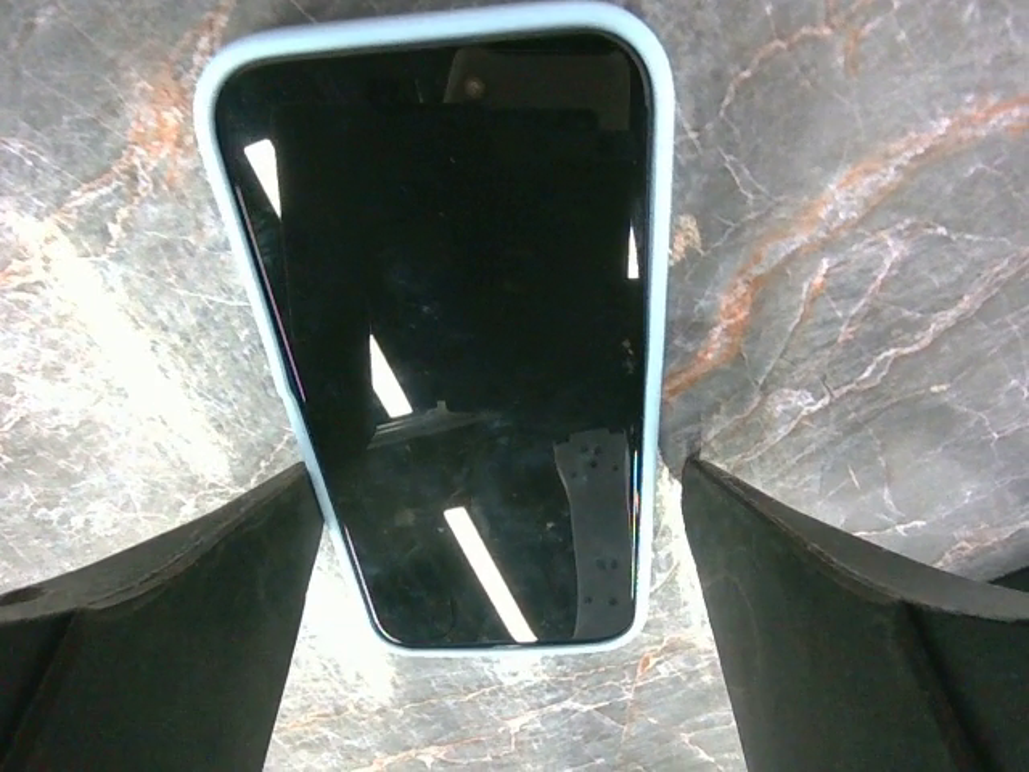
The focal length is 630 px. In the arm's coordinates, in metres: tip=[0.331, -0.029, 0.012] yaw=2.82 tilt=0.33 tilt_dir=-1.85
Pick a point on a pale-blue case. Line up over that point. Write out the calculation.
Pale-blue case: at (661, 242)
Spot straight below the gripper: (503, 475)
Error right in the picture ≈ 0.029 m
Error up in the picture ≈ 0.059 m
Picture right, in the arm's axes = (cos(yaw), sin(yaw)) = (cos(2.82), sin(2.82)) = (-0.949, 0.316)
Picture up, in the arm's axes = (-sin(yaw), cos(yaw)) = (-0.316, -0.949)
Move = error right · picture right + error up · picture up = 0.029 · (-0.949, 0.316) + 0.059 · (-0.316, -0.949) = (-0.046, -0.047) m
Goal = tip + move = (0.331, -0.029) + (-0.046, -0.047) = (0.285, -0.076) m
Length of the move = √((-0.046)² + (-0.047)²) = 0.066 m
Lined up before the move (within 0.02 m)? 0.066 ≥ 0.02, so no
